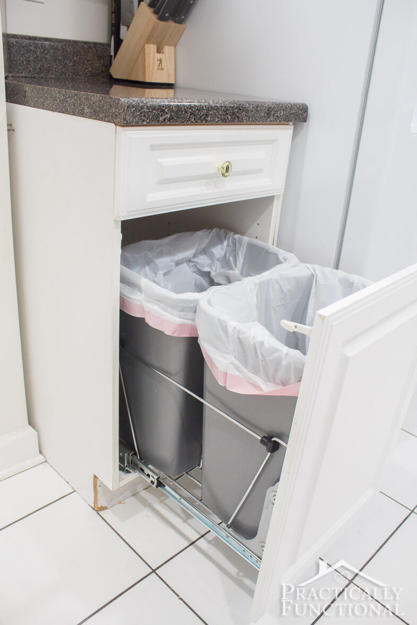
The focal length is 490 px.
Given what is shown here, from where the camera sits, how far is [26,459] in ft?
4.41

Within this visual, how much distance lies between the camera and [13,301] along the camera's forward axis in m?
1.19

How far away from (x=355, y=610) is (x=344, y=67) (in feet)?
3.90

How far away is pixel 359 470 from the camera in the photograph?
0.99 meters

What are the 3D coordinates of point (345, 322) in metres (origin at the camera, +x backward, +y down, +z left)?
(-0.65, 0.01, -0.18)

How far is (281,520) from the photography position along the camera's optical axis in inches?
30.6

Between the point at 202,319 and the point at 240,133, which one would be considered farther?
the point at 240,133

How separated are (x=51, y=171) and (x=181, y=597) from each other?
36.7 inches

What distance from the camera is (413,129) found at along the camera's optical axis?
1.05m

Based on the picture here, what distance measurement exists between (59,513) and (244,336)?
743 mm

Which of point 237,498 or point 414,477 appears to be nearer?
point 237,498

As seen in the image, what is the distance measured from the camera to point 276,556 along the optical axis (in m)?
0.82

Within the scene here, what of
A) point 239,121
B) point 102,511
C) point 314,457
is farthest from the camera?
point 102,511

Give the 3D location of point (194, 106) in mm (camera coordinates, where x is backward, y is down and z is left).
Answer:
(-913, -388, 26)

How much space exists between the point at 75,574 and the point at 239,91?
4.06ft

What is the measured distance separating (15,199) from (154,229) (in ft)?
1.50

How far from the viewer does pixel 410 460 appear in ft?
4.93

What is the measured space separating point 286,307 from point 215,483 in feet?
1.39

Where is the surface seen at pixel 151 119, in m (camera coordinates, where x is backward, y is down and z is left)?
(-0.85, -0.34, 0.10)

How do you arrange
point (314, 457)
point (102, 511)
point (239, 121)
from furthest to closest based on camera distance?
point (102, 511) → point (239, 121) → point (314, 457)

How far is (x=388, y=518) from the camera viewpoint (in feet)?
4.22

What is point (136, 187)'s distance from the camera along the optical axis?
889 millimetres

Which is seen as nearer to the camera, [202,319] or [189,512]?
[202,319]
